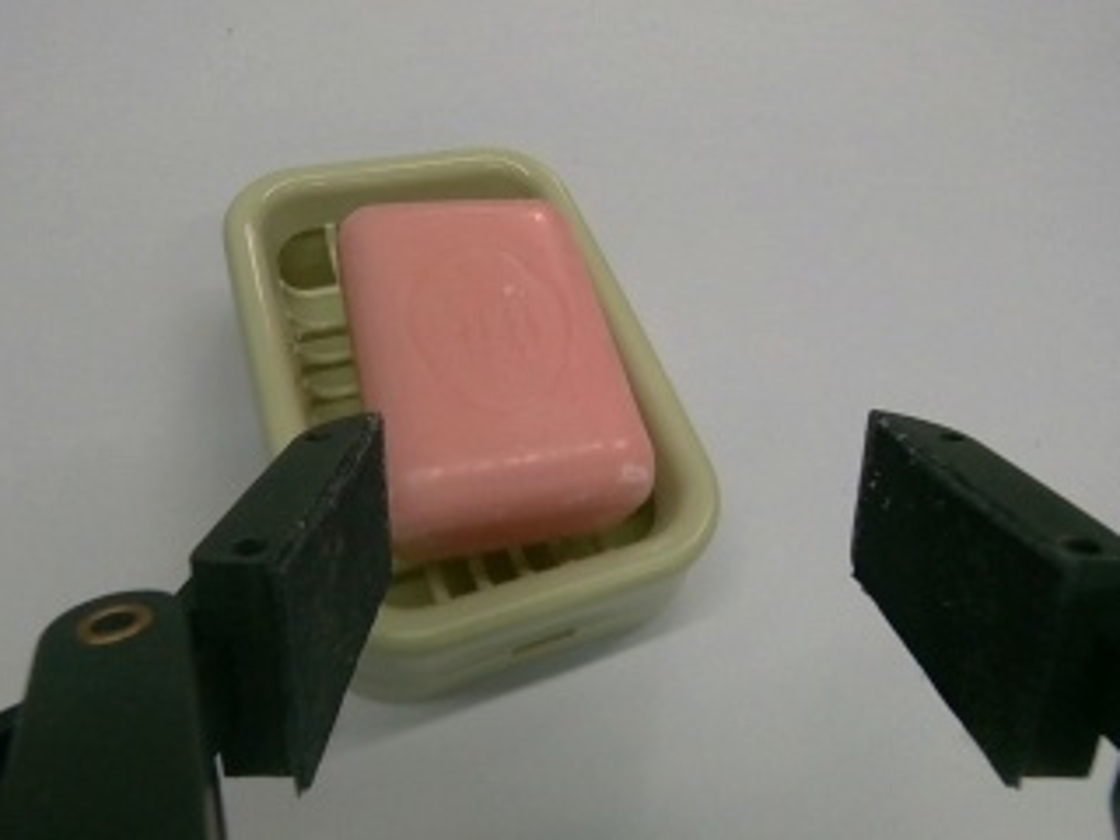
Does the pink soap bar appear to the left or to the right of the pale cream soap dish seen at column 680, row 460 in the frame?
left

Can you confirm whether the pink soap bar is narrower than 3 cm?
No.

